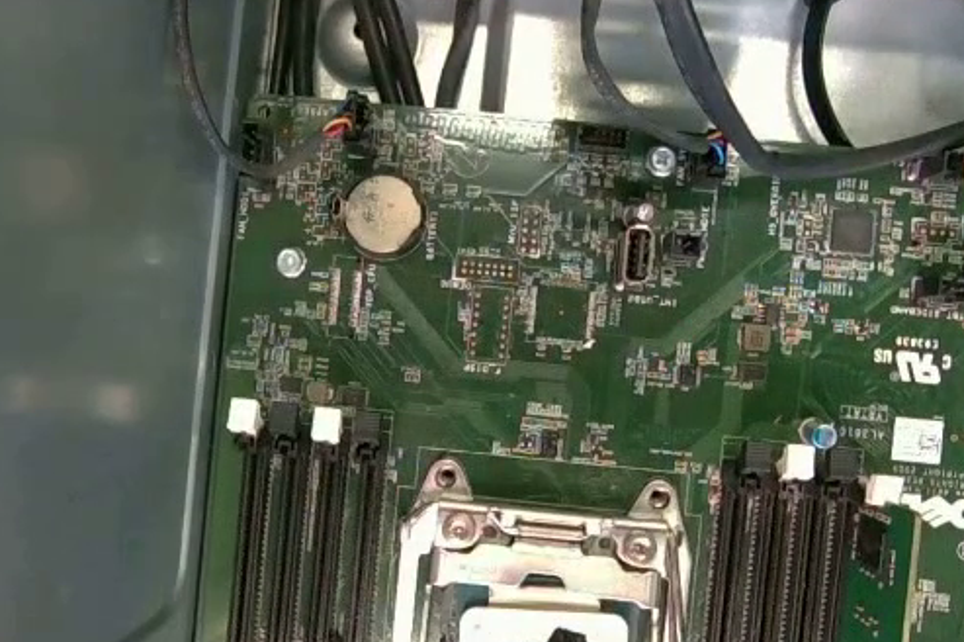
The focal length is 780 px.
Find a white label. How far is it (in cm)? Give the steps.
Location: (916, 437)
Edges: (892, 438), (941, 443)
Size in the image = √((941 - 892)² + (443 - 438)²) = 49 px
Actual size ≈ 1.3 cm
Depth = focal length × actual size / size in the image = 780 × 1.3 / 49 = 20.7 cm
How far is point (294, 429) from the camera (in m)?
0.190
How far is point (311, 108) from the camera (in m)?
0.208
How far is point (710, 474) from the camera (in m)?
0.206
